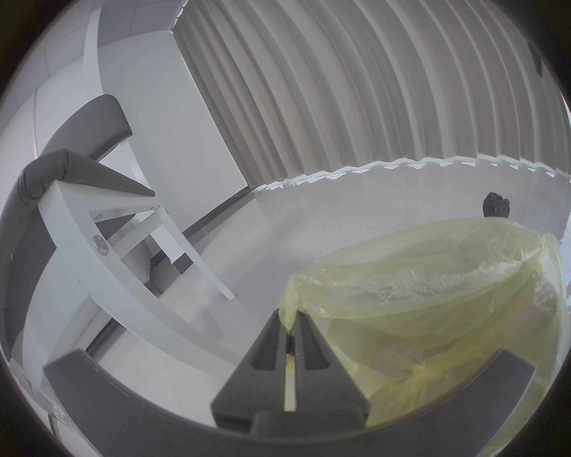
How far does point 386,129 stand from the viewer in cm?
77.3

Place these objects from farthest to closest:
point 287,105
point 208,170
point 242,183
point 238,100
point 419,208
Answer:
point 242,183 → point 208,170 → point 238,100 → point 287,105 → point 419,208

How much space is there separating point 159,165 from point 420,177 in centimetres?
212.4

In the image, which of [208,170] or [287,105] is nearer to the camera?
[287,105]

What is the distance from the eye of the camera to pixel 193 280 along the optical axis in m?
0.739

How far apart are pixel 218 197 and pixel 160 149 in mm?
836

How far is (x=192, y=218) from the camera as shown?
151.8 cm

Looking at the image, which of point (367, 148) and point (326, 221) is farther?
point (367, 148)

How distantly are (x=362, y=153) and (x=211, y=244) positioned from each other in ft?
4.252

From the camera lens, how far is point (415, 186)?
59.5 centimetres

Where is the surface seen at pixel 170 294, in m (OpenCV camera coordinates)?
(-0.654, 0.371, 0.713)

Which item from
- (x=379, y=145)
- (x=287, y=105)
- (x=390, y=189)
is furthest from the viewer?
(x=287, y=105)

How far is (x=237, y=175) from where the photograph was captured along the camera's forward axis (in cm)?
187.4

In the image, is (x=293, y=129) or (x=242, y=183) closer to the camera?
(x=293, y=129)

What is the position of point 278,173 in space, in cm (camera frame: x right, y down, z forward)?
(-6.9, -58.1, 155.1)

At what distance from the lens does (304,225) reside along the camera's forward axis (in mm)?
734

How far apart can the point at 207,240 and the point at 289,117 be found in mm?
1224

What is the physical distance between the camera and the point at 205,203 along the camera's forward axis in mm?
1606

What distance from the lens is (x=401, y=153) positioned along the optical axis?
0.829m

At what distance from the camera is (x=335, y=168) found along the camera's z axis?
3.825 feet

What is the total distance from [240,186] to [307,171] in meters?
0.974

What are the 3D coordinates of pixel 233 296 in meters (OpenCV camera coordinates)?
(-0.186, 0.244, 0.516)

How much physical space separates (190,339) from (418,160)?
1259 millimetres
